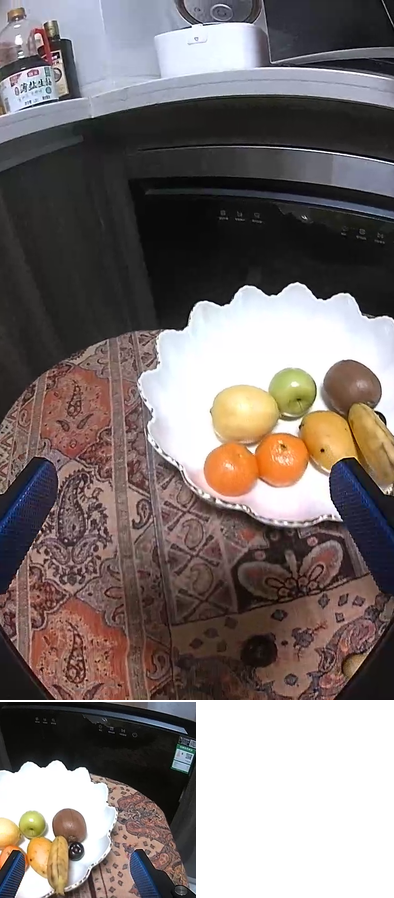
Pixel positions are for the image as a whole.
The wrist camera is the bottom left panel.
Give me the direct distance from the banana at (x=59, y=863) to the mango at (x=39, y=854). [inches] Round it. 2 in
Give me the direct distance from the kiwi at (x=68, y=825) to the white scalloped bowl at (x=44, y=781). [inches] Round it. 5 in
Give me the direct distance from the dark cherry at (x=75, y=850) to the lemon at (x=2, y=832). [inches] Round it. 5 in
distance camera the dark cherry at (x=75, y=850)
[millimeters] 286 mm
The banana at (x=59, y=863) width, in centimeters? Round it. 3 cm
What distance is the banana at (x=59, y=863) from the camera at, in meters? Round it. 0.23 m
